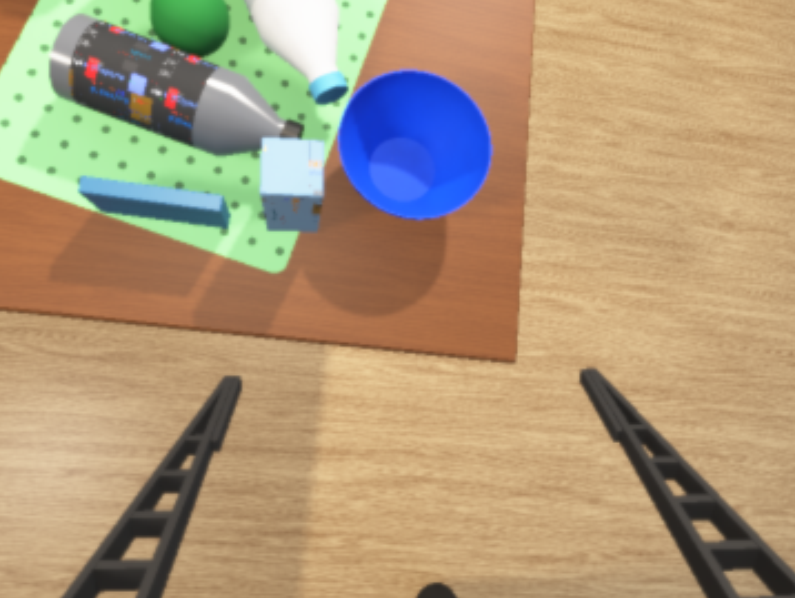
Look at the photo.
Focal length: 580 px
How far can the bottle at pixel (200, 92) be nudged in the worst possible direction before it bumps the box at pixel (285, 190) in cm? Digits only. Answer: 1.2
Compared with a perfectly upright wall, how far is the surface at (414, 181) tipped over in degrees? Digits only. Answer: 89
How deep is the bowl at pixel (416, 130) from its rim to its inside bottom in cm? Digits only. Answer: 6.1
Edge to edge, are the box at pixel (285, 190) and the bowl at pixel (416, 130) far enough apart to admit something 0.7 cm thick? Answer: yes
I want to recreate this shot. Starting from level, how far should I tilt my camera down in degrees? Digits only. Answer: 78
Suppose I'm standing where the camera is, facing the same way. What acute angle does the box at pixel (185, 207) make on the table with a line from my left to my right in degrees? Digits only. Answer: 6
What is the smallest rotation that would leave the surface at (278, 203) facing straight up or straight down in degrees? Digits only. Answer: 89
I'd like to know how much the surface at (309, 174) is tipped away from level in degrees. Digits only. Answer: 1
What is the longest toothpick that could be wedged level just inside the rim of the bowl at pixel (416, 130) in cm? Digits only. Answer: 12.0
